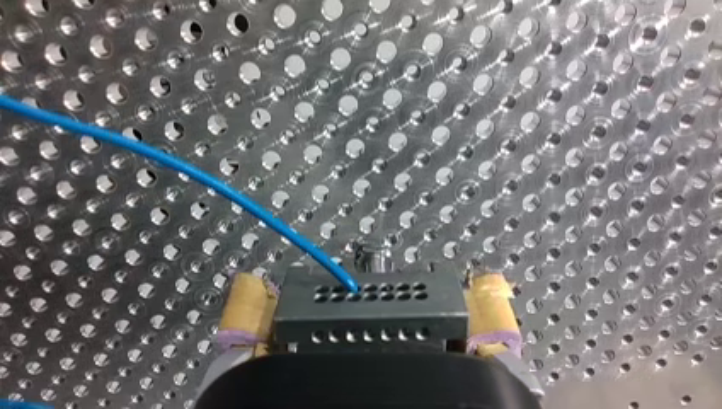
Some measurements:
Query: Where along the depth axis is pixel <540, 271>, counting from the camera? (Unit: cm) Number only.
Result: 26.5
Query: Can you see whether pixel <210, 316> or pixel <649, 74> is farther from the camera?
Result: pixel <210, 316>
Query: depth of pixel <344, 144>
(Unit: cm) Number only.
Result: 23.5
Query: What is the Euclidean distance between pixel <344, 144> and pixel <373, 154>? (Unit: cm) Number only.
Result: 1.4
